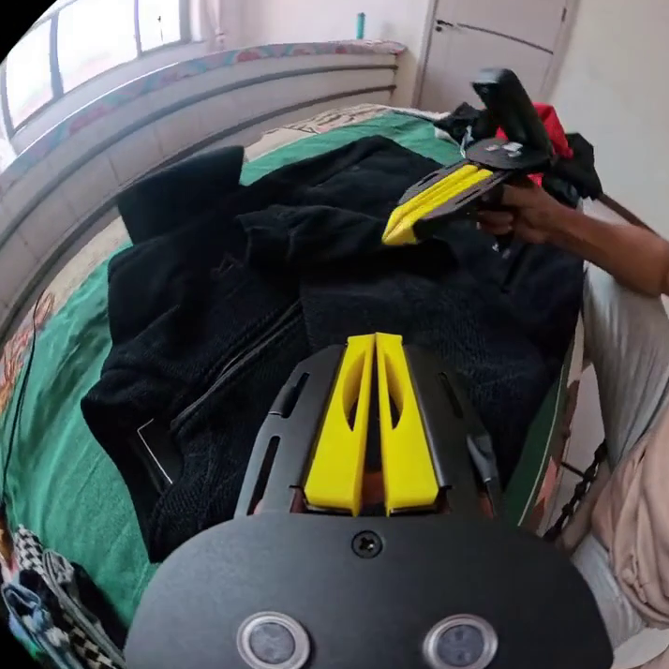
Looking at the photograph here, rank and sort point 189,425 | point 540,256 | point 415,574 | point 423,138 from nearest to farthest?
point 415,574
point 189,425
point 540,256
point 423,138

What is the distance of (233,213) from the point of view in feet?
1.529

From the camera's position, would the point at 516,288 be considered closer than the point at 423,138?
Yes

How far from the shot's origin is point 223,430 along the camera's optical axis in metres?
0.292

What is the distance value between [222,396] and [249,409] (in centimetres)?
4.0

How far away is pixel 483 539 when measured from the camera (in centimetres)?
4.0

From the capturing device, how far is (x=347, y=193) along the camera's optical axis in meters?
0.523

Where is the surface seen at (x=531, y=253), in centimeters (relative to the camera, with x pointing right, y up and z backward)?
(39.6, 17.1, -42.4)

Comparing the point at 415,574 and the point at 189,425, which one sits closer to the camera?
the point at 415,574

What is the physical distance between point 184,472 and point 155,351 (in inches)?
6.65

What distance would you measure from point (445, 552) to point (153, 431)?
38.3cm

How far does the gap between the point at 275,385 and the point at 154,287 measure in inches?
10.03

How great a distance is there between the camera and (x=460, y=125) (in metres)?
0.732

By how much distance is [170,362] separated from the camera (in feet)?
1.086

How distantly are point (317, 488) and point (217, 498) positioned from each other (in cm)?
26.0

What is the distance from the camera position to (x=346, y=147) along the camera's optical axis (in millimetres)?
654

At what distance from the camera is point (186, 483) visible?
255 mm

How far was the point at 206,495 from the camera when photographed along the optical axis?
246mm

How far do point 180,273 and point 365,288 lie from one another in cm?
29.4

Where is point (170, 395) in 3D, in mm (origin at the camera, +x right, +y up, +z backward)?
(-221, -78, -312)

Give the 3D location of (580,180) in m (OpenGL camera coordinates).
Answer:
(0.776, 0.524, -0.522)

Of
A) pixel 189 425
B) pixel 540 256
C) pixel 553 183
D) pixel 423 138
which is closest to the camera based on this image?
pixel 189 425
